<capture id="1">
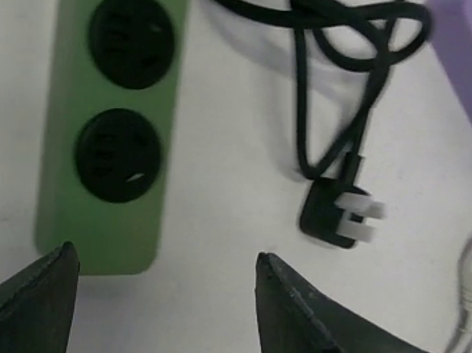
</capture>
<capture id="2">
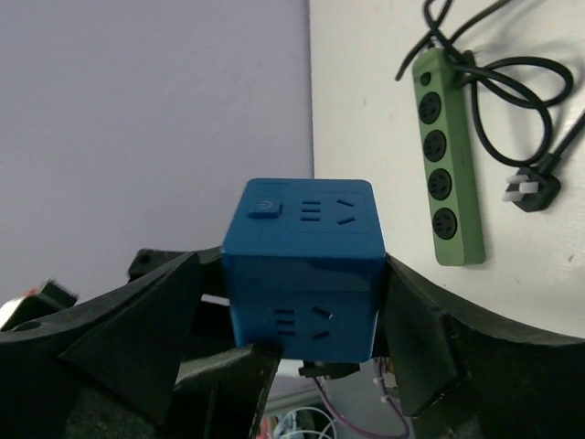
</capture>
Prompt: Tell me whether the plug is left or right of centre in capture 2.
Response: right

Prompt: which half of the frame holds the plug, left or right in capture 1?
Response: right

